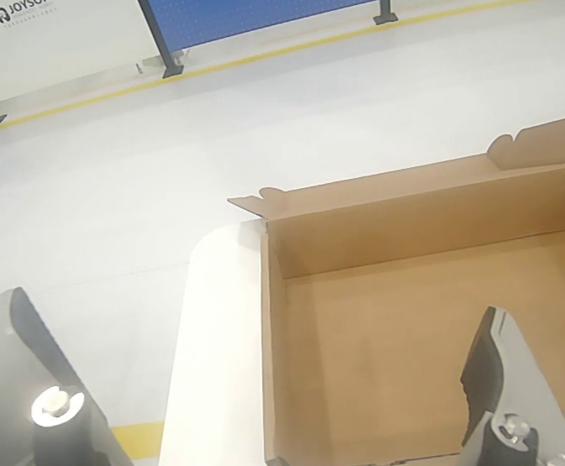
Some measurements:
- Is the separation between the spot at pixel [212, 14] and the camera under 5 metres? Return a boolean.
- true
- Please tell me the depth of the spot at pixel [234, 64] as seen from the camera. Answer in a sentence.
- Seen from the camera, the spot at pixel [234, 64] lies at a depth of 2.84 metres.
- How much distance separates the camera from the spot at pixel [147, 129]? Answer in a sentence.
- As far as I can tell, the spot at pixel [147, 129] is 2.42 metres from the camera.
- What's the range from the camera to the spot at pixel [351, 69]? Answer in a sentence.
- From where the picture was taken, the spot at pixel [351, 69] is about 2.41 metres away.
